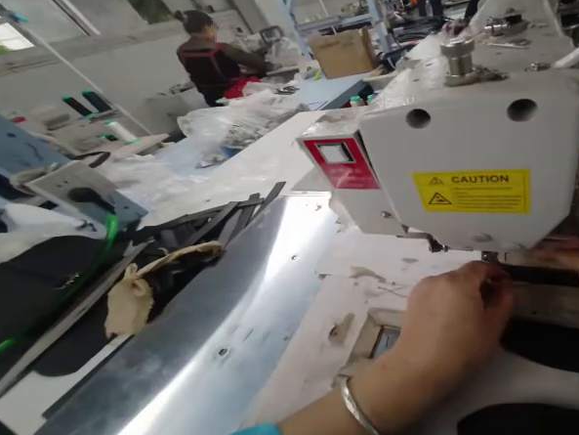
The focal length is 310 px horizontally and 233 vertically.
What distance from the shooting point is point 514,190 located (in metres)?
0.137

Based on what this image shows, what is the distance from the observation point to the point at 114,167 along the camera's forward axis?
4.088ft

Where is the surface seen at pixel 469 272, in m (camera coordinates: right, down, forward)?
(0.135, 0.059, 0.216)

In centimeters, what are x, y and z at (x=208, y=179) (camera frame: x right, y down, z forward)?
(-18.2, -12.5, 84.8)

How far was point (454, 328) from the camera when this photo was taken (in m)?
0.201

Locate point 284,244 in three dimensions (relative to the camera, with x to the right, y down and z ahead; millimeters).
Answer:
(-10, 215, 2057)

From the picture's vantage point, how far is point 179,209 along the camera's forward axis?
0.770 metres

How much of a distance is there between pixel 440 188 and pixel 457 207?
0.068 feet

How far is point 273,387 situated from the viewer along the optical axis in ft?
1.041

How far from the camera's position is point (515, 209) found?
0.485 feet

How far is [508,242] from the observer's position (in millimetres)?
181

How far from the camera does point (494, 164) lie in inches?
5.22

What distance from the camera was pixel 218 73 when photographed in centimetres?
252.0
